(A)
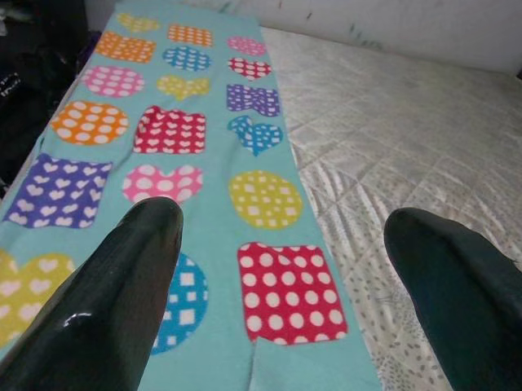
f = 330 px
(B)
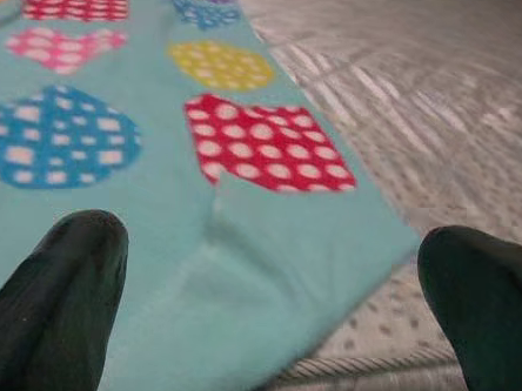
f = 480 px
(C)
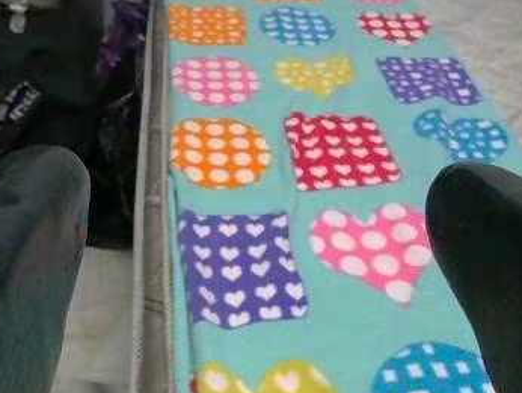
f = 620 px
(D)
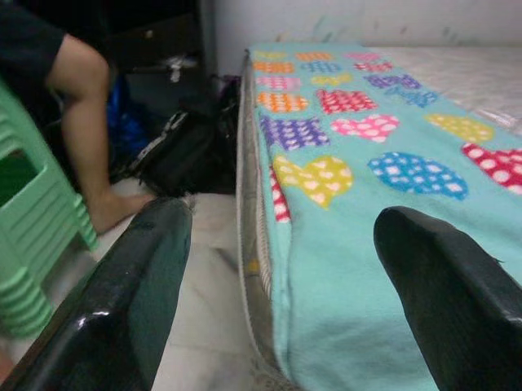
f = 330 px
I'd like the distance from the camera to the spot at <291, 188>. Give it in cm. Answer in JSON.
{"estimate_cm": 43.0}

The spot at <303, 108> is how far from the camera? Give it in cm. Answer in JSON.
{"estimate_cm": 71.6}

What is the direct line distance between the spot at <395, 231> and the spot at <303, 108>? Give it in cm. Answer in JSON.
{"estimate_cm": 65.4}

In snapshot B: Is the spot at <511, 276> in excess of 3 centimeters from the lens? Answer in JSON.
{"estimate": true}

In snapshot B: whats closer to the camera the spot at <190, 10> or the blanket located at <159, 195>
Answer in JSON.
{"estimate": "blanket located at <159, 195>"}

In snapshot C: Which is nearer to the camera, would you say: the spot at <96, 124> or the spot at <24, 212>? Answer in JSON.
{"estimate": "spot at <24, 212>"}

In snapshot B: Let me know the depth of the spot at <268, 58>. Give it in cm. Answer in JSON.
{"estimate_cm": 61.8}

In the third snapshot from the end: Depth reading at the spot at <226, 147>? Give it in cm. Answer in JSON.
{"estimate_cm": 41.2}

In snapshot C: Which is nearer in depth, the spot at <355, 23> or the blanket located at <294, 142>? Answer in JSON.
{"estimate": "blanket located at <294, 142>"}

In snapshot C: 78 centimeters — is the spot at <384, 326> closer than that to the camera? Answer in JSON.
{"estimate": true}

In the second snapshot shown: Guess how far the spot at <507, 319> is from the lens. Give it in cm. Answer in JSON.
{"estimate_cm": 7.4}

